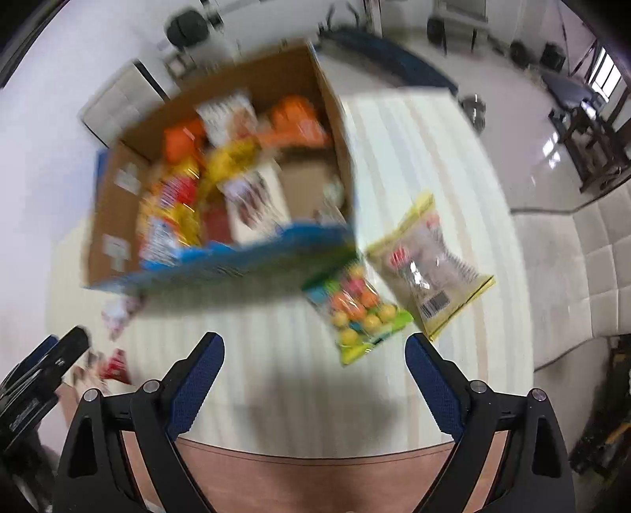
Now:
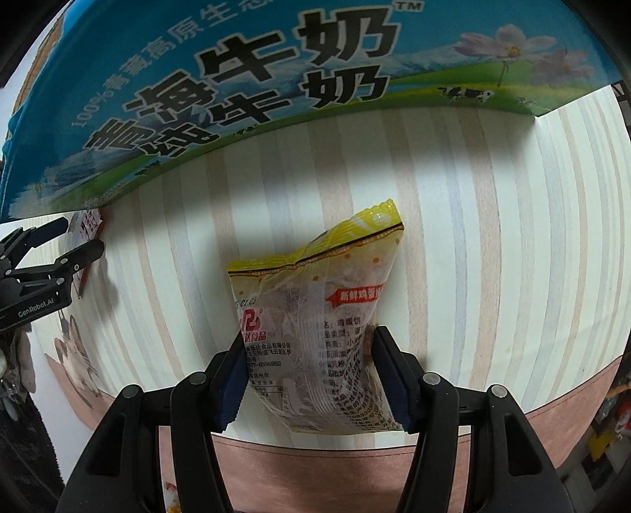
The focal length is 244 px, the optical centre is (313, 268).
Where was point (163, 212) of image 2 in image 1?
[181, 291]
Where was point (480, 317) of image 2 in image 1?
[312, 351]
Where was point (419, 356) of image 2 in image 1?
[282, 368]
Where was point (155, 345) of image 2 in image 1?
[163, 357]
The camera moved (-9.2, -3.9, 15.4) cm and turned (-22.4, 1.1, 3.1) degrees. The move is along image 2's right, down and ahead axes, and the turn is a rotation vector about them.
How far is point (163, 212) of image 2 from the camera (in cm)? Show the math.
In image 1: (181, 291)
Lens distortion: too large to triangulate
Estimated depth ≈ 12.5 cm
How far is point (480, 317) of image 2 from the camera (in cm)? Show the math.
In image 1: (312, 351)
Lens distortion: too large to triangulate
Estimated depth ≈ 10.5 cm
